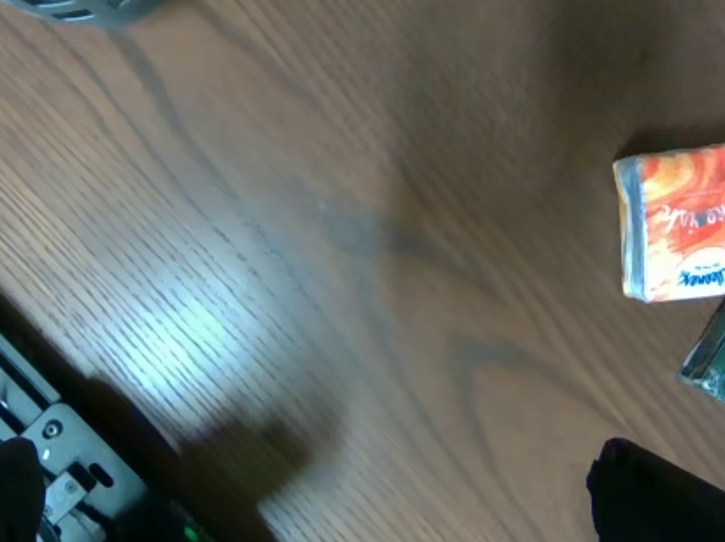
- the orange packet at pixel (681, 220) left/right of gripper: Right.
